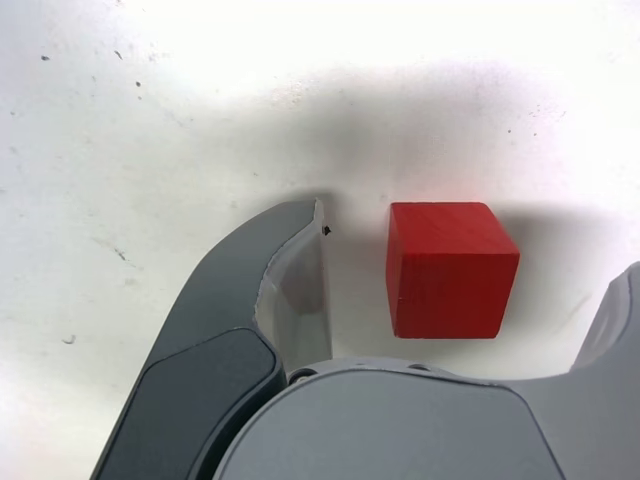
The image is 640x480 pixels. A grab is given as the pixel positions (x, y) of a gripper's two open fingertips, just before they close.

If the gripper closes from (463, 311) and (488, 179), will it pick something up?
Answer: Yes

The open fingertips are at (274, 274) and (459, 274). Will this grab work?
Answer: No

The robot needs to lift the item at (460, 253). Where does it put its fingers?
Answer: [[340, 213], [537, 262]]

